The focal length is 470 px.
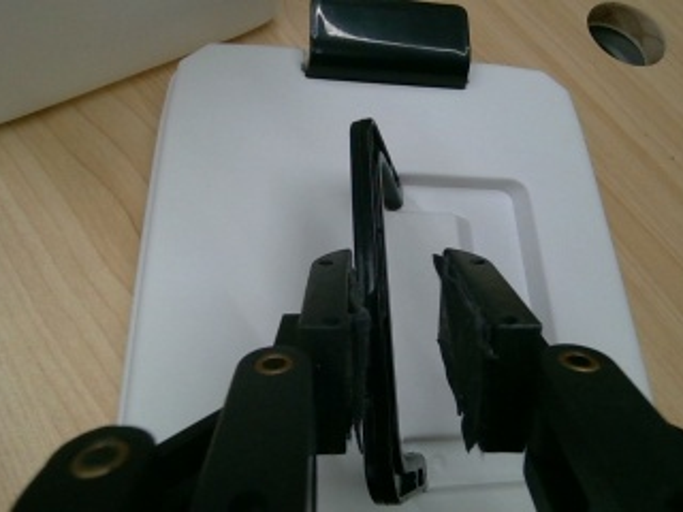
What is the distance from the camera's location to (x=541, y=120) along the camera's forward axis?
0.206 metres

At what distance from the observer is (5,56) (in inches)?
6.79

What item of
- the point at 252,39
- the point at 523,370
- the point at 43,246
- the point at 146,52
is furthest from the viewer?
the point at 252,39

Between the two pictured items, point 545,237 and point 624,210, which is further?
point 624,210

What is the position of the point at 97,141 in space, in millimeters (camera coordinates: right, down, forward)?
(-104, -49, 201)

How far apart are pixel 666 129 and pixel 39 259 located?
0.308m

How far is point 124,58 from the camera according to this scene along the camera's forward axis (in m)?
0.202

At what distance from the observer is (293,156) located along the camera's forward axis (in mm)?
182

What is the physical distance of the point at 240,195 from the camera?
0.173 meters

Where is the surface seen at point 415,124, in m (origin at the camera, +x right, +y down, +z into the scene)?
(0.031, -0.056, 0.195)

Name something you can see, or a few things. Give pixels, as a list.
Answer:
- thin black handle (372, 265)

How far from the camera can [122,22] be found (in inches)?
7.40

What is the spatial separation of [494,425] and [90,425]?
0.142 meters

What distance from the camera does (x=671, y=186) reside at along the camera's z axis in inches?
9.08

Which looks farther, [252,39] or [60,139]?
[252,39]

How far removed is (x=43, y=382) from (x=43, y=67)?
0.120 meters

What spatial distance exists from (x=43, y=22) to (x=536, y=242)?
20.2 cm

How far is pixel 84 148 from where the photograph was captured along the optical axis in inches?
7.83
